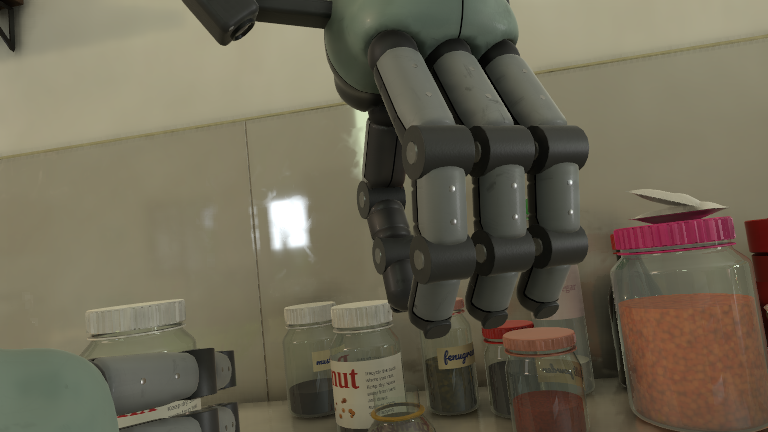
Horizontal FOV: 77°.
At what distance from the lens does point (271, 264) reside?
664 millimetres

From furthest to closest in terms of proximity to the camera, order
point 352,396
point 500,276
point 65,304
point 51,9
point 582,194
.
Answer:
point 51,9, point 65,304, point 582,194, point 352,396, point 500,276

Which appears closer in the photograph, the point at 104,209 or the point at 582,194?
the point at 582,194

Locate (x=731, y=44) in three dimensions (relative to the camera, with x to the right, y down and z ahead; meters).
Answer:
(0.424, -0.209, 0.594)

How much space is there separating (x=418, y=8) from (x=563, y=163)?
0.247ft

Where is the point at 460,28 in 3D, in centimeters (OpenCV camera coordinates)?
(2.9, -7.0, 18.1)

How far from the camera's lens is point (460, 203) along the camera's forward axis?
151mm

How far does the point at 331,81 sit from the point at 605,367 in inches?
20.15

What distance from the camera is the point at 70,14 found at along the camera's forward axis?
753 millimetres

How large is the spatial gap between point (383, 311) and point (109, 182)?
487 millimetres

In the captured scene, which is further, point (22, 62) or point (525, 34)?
point (22, 62)

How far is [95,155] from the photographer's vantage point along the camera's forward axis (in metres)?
0.719

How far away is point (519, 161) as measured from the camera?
0.523 feet

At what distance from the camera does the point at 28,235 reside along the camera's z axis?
726mm

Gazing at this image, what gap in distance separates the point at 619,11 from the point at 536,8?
10.3 centimetres

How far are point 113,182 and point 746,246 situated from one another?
838 mm

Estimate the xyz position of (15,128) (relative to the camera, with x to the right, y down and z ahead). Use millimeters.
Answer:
(-570, -135, 753)

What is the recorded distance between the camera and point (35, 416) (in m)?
0.111

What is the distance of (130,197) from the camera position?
2.313 feet

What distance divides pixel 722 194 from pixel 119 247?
0.799 meters

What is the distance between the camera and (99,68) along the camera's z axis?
0.738 meters

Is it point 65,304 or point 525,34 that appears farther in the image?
point 65,304

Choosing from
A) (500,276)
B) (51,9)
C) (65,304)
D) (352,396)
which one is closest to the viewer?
(500,276)
